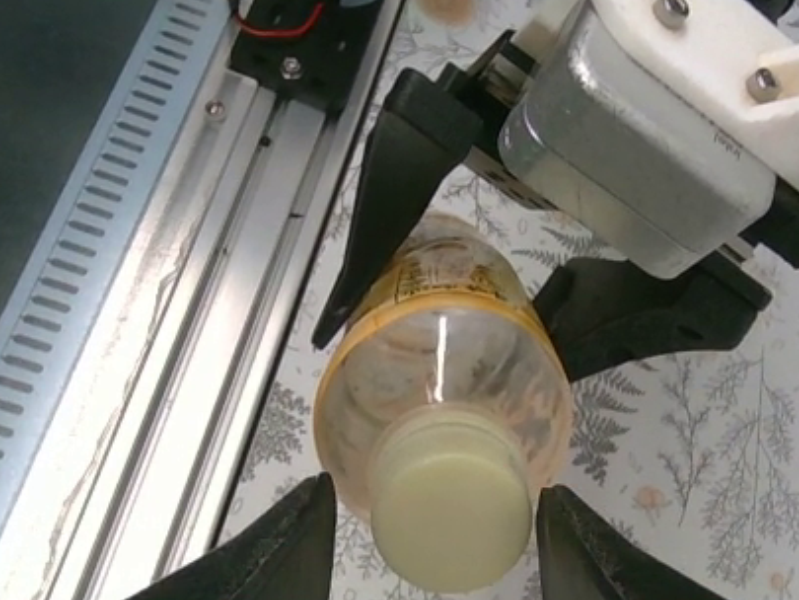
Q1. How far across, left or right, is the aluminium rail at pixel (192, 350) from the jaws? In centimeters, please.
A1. Left by 12.8 cm.

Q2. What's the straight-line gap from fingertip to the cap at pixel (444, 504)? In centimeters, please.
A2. Approximately 0.7 cm.

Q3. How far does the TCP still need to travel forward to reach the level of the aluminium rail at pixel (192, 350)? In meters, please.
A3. Approximately 0.194 m.

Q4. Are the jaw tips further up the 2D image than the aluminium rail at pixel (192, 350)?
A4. No.

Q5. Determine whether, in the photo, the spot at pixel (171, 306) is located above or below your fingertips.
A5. Above.

